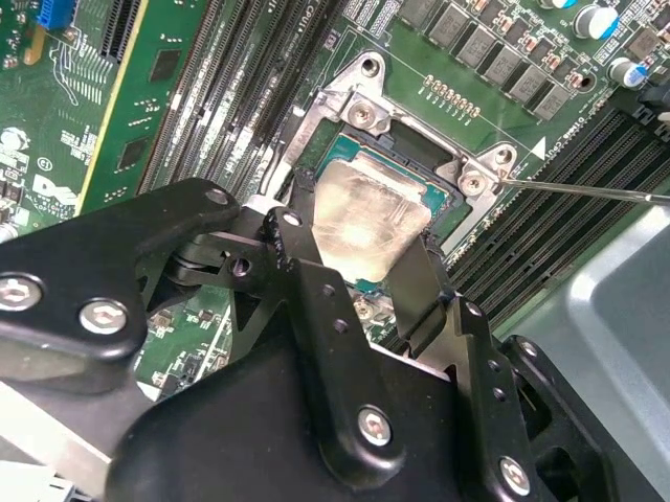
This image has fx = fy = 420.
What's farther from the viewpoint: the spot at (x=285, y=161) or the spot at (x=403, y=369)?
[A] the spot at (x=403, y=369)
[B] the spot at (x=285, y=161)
B
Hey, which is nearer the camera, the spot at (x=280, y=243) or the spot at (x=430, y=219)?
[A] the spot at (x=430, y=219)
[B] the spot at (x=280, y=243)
B
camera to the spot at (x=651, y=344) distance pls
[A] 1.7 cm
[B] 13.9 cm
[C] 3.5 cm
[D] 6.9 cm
B
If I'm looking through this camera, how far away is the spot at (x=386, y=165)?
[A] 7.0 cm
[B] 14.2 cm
B
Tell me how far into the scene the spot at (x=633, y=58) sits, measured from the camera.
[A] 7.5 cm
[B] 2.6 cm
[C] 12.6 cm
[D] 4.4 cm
C
